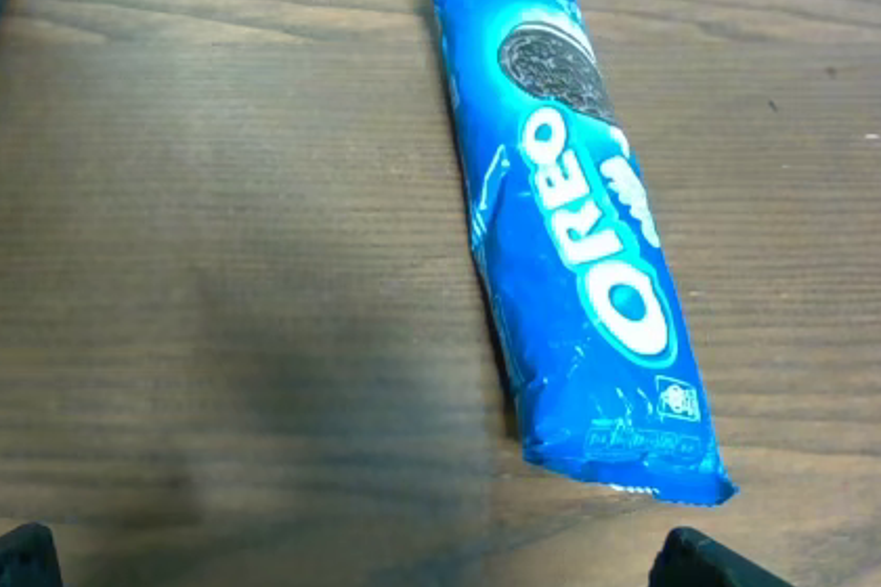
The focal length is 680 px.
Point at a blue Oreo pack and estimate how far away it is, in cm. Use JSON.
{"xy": [586, 309], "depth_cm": 18.1}
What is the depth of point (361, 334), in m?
0.204
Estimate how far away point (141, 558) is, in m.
0.170
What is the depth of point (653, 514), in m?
0.185
